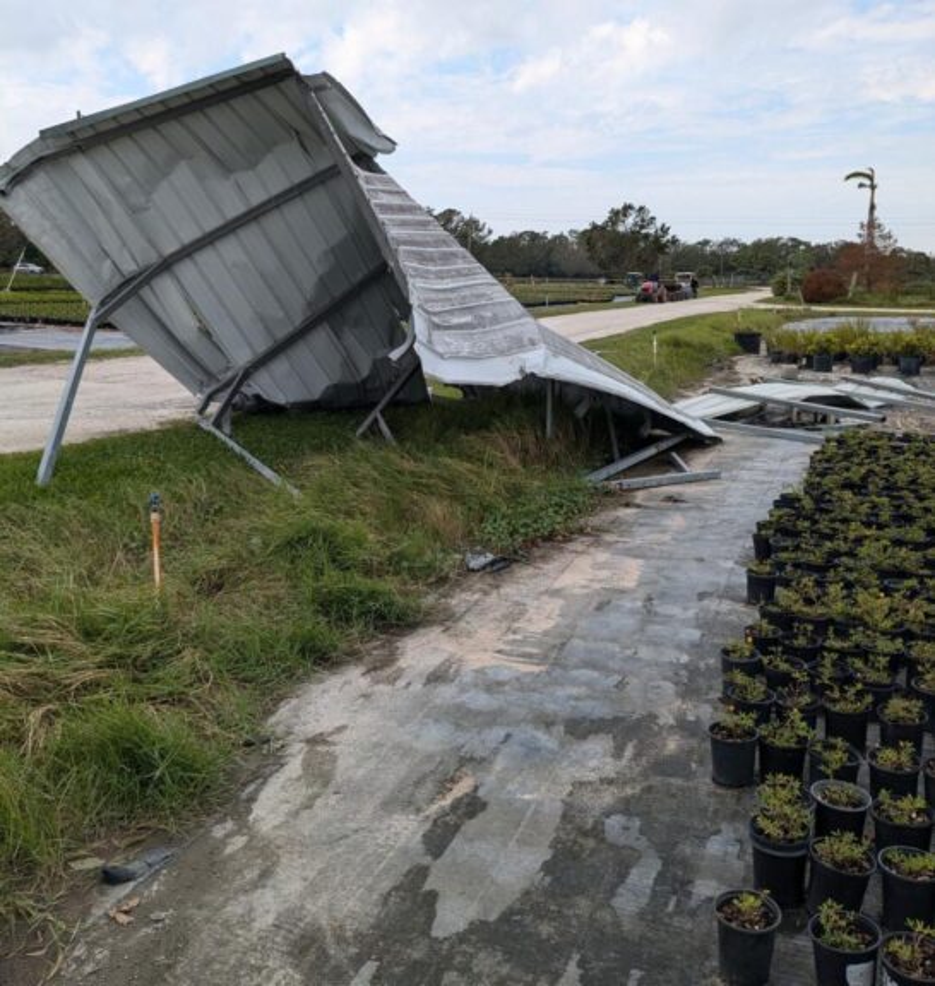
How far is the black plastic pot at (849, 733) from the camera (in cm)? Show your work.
Edge pixels: (825, 730), (867, 730)
True size: about 17.5 cm
Size in pixels = 867 - 825 = 42 px
Focal length: about 960 px
Distance from the camera = focal length * true size / size in pixels = 960 * 17.5 / 42 = 400.0 cm
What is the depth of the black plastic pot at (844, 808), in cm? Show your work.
Edge pixels: (812, 806), (870, 806)
True size: about 19.5 cm
Size in pixels = 870 - 812 = 58 px
Distance from the camera = focal length * true size / size in pixels = 960 * 19.5 / 58 = 322.8 cm
